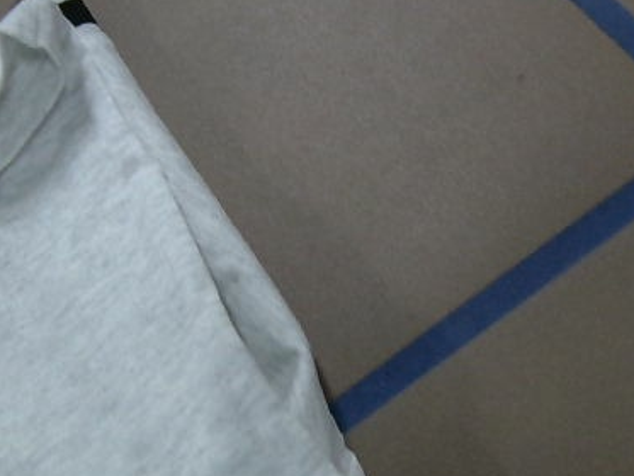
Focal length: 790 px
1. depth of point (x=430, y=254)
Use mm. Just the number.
234
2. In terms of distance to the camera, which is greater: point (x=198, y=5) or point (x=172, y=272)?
point (x=198, y=5)
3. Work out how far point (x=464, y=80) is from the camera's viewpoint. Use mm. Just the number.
252
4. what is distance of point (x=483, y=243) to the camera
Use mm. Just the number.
231
